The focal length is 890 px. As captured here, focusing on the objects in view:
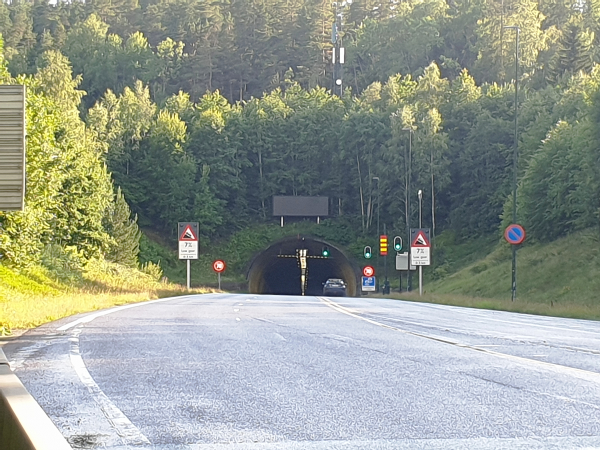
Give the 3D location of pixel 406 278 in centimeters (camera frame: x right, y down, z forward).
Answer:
(933, 470, 7775)

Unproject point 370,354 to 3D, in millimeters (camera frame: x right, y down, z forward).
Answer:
(985, 1818, 12469)

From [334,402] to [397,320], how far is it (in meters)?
12.5

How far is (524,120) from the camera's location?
259 ft

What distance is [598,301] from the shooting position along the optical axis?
39.1m

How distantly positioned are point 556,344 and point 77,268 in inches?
1631

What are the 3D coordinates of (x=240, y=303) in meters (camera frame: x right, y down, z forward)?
(-2.10, 2.75, 31.28)

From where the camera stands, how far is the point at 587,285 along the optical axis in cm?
4316

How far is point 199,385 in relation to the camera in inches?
371

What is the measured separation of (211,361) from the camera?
11.6 m

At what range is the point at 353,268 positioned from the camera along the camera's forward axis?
7875 cm

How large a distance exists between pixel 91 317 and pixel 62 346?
7.30 m

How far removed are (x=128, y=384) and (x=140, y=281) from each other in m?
47.2

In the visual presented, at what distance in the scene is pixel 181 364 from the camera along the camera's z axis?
442 inches

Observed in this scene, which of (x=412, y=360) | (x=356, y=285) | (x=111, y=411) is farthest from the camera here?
(x=356, y=285)

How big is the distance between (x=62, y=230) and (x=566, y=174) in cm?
3139

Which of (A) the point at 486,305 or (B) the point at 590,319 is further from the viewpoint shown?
(A) the point at 486,305

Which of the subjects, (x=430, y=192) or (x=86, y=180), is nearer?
(x=86, y=180)

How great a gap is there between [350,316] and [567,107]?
52992mm

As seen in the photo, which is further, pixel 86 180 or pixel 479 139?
pixel 479 139

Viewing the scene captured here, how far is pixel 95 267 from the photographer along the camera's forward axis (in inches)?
2233

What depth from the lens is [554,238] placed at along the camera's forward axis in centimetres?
5572

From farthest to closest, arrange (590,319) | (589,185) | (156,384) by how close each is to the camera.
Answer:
(589,185) > (590,319) > (156,384)
